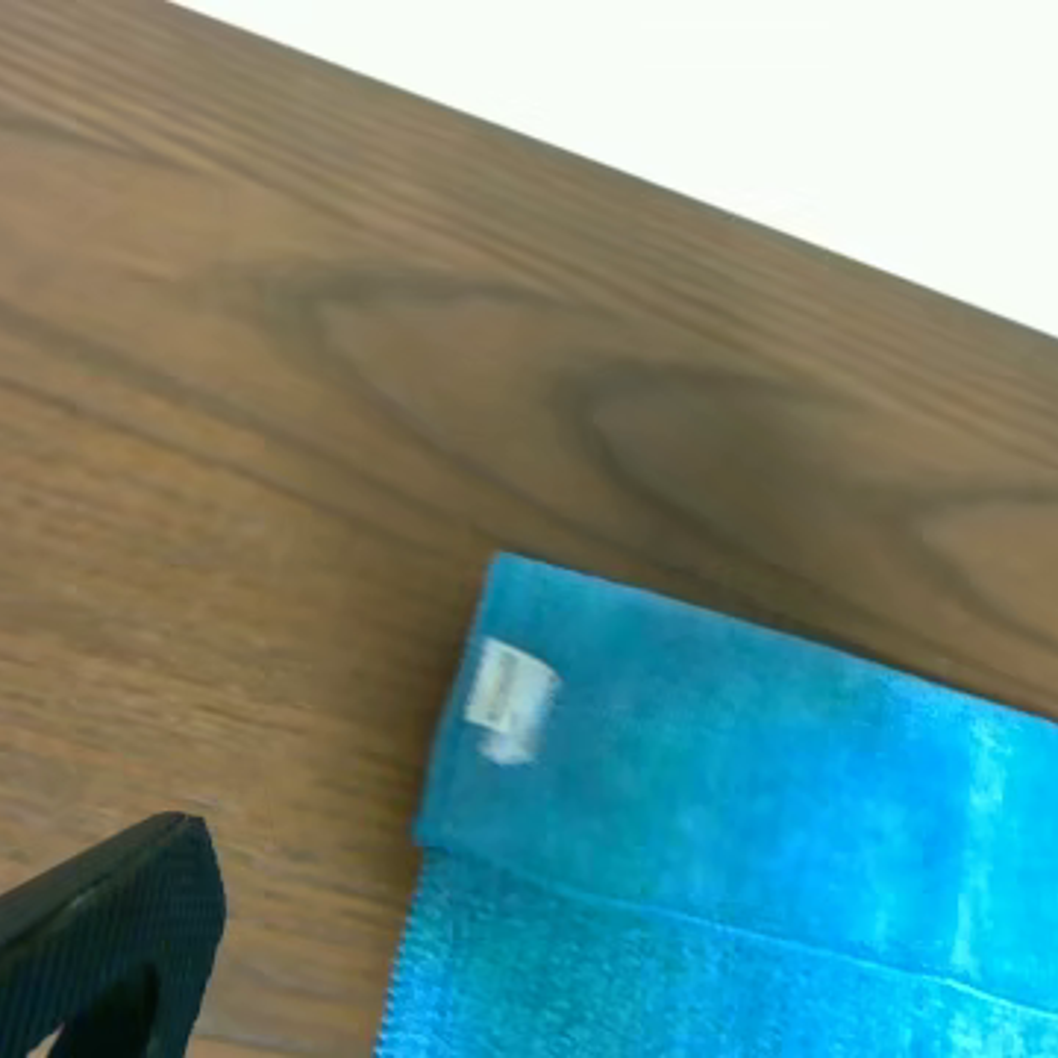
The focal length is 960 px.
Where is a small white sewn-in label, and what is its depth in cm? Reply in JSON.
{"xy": [512, 689], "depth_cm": 24.4}
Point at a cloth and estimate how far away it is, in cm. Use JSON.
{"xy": [762, 839], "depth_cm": 25.1}
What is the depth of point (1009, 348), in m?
0.360
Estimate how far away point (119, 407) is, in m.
0.247
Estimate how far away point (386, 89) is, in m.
0.319
